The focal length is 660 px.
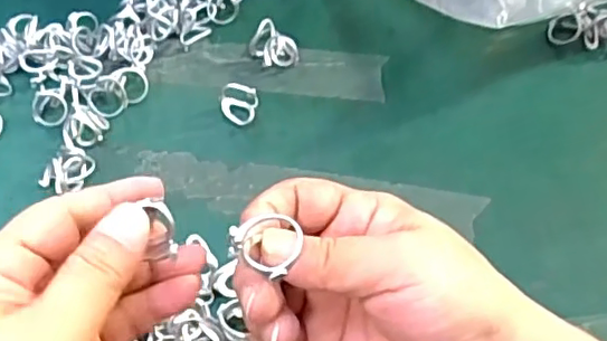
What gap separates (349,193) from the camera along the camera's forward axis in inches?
10.81

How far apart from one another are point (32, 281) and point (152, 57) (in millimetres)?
271

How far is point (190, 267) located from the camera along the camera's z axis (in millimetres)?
253

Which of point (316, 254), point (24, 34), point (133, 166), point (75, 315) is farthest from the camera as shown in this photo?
point (24, 34)

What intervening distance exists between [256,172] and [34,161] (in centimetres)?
14.4

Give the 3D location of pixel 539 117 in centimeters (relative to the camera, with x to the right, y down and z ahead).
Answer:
(14.6, -3.3, 43.5)

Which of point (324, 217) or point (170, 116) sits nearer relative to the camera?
point (324, 217)

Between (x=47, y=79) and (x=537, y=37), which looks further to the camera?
(x=537, y=37)

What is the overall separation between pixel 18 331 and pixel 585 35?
16.47 inches

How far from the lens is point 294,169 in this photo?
16.03 inches

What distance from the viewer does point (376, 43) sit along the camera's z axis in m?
0.47

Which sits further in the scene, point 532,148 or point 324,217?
point 532,148

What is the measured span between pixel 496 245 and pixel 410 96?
11.6 cm

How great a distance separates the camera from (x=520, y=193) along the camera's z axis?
0.40 metres

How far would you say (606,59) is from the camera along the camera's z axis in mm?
473

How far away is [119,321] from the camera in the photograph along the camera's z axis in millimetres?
246

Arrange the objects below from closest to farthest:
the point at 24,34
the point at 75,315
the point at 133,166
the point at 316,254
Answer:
the point at 75,315 < the point at 316,254 < the point at 133,166 < the point at 24,34

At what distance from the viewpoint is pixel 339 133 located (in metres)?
0.43

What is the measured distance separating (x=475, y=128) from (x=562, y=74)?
0.264 feet

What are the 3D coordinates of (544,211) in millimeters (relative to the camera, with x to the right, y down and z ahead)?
(136, 23, 396)

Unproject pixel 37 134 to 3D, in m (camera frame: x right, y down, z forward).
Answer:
(-0.175, -0.023, 0.420)

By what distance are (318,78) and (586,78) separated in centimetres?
17.4

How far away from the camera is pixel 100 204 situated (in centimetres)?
23.7
